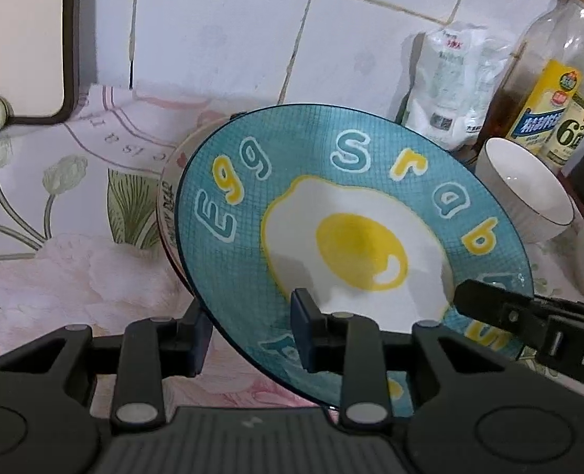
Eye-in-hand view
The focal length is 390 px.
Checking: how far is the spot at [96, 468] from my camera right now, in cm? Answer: 4.6
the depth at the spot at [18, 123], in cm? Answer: 26.3
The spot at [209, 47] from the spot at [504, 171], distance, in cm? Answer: 31.7
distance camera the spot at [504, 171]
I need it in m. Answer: 0.365
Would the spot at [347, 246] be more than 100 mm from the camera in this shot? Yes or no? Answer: yes
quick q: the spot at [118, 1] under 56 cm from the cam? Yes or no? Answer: yes
